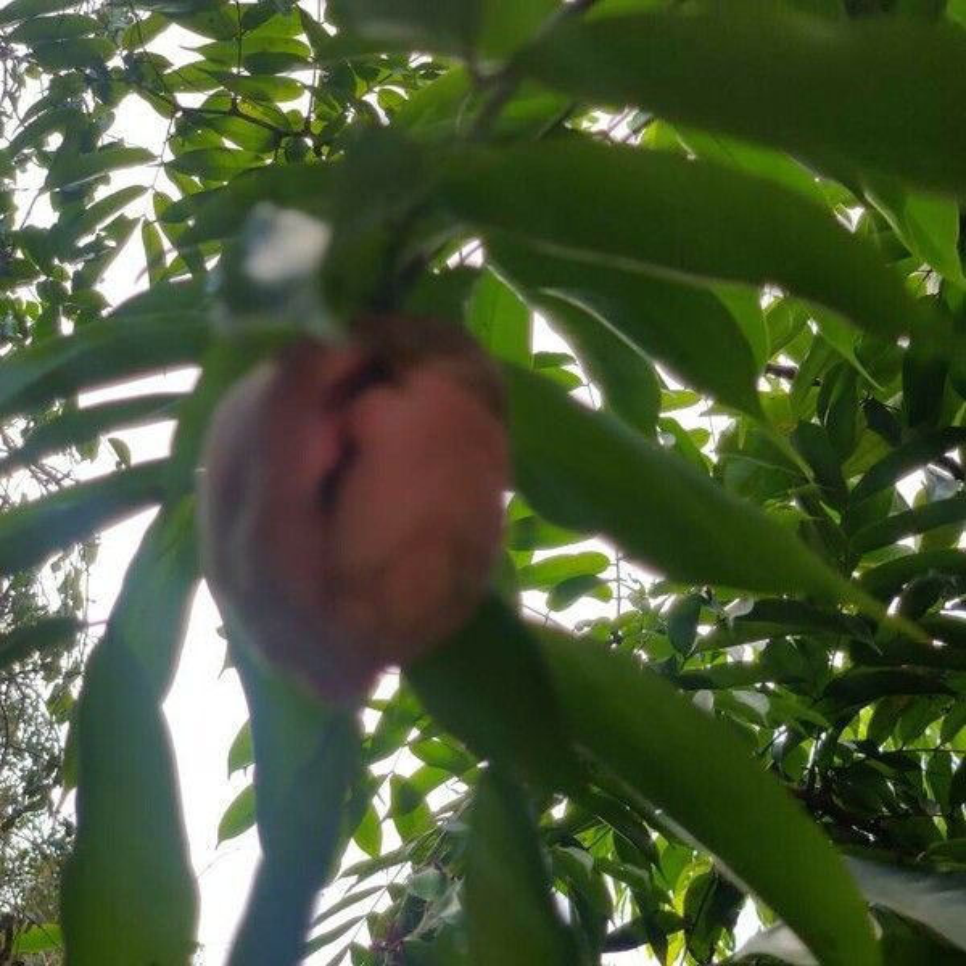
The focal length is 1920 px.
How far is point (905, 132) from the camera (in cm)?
36.0
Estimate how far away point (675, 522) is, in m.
0.402
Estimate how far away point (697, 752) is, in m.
0.439
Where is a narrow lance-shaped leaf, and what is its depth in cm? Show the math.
Pixel: (678, 222)
Edge pixels: (446, 169), (929, 314)
Size in the image = sqrt((929 - 446)^2 + (314 - 169)^2) = 504 px
True size ≈ 9.5 cm
Depth = focal length * true size / size in the image = 1920 * 9.5 / 504 = 36.2 cm
